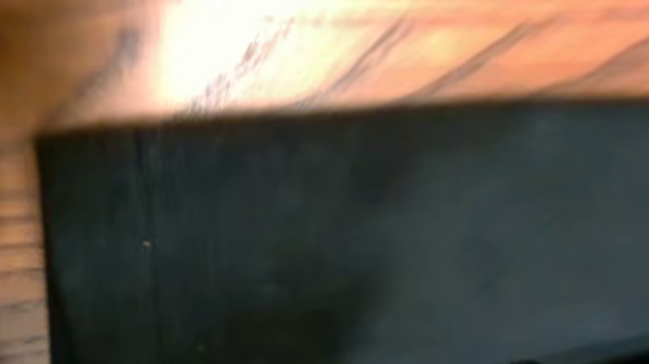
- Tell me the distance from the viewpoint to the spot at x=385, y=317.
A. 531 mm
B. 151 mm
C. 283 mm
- B.
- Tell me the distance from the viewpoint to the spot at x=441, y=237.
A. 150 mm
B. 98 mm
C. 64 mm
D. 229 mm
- A.
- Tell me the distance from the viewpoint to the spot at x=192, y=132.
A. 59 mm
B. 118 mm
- B.
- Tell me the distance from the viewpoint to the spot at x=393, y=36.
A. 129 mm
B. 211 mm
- A.
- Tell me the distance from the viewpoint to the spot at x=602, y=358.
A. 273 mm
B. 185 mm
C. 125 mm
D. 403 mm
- B.
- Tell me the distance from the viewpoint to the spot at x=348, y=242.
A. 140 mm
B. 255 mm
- A.
